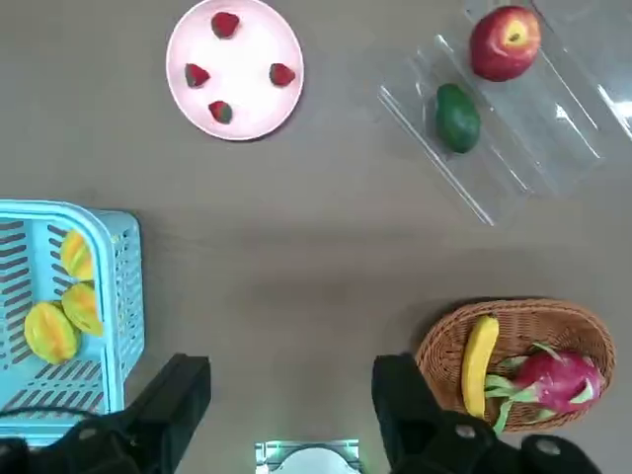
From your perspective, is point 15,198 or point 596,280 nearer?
point 15,198

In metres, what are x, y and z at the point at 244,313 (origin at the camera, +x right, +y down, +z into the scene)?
(-0.130, 0.126, 0.664)

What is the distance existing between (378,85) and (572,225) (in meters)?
0.408

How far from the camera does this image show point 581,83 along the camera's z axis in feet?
1.953

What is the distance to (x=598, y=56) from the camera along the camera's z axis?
1.926 feet

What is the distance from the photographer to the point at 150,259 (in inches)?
25.00

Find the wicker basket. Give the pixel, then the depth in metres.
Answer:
(520,345), 0.675 metres

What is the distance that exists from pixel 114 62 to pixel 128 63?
2.2 centimetres

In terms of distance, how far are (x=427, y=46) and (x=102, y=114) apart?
0.505m

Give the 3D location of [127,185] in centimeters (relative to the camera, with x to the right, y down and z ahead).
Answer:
(-30.5, -8.9, 60.6)

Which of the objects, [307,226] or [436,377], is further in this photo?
[436,377]

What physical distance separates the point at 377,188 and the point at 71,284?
1.754ft

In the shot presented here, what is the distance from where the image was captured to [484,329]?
2.036 ft

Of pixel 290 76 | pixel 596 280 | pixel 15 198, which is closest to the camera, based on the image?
pixel 290 76

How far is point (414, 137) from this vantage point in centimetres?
60.5

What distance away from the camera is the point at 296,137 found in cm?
59.9

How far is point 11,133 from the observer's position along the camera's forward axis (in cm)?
58.2

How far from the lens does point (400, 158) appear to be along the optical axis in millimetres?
612
